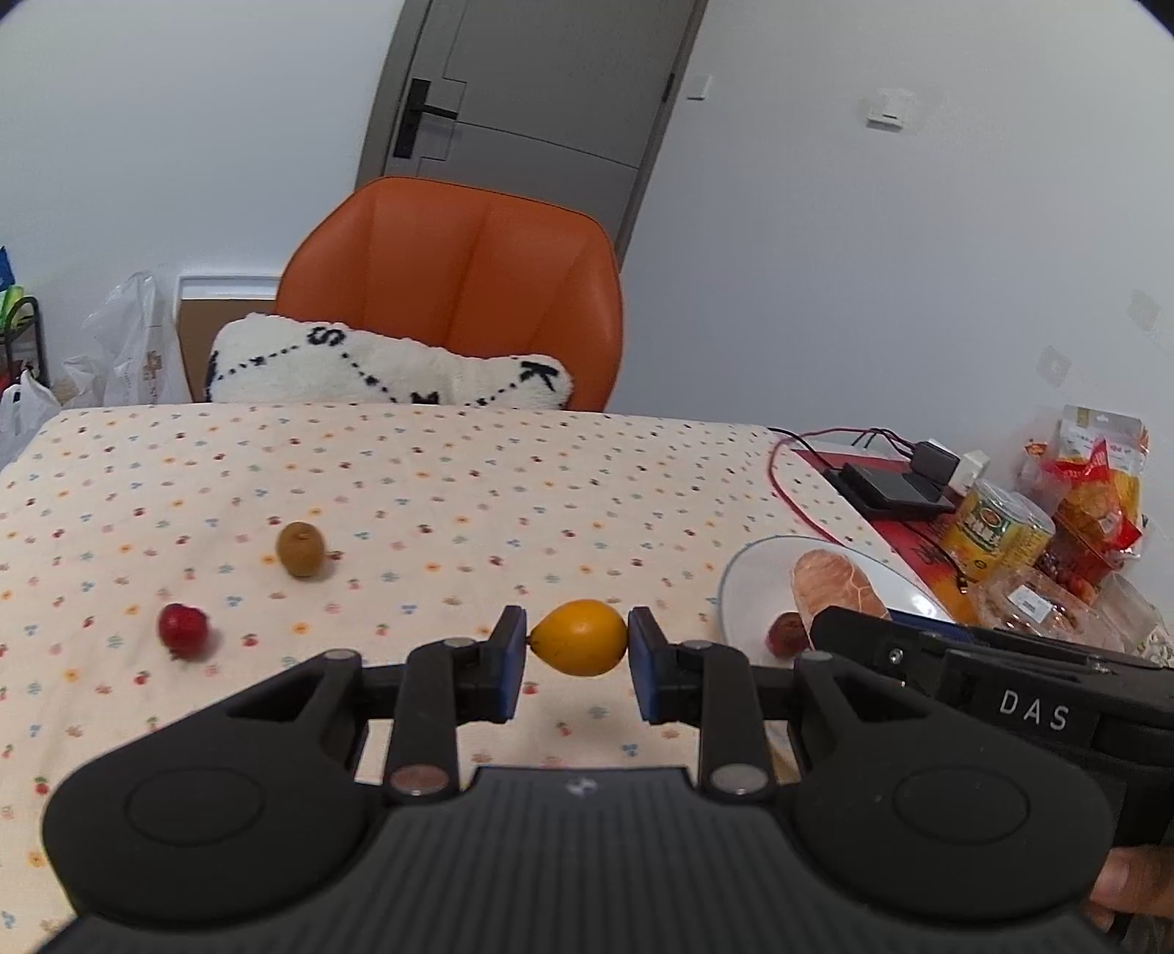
### Is the red fruit at (181,624) closest to the right or left edge of the photo?
Left

### Which way should a wrist camera swing, right or left, to re-center its view from the brown fruit at (299,541) to the yellow fruit at (580,637)?
Right

### A pointer held at the yellow fruit at (580,637) should indicate the brown fruit at (299,541). Which way in the image does it aim horizontally, right or left?
Left

### Would the yellow fruit at (580,637) lead if the brown fruit at (299,541) and the yellow fruit at (580,637) got reeled in toward the camera together?
Yes

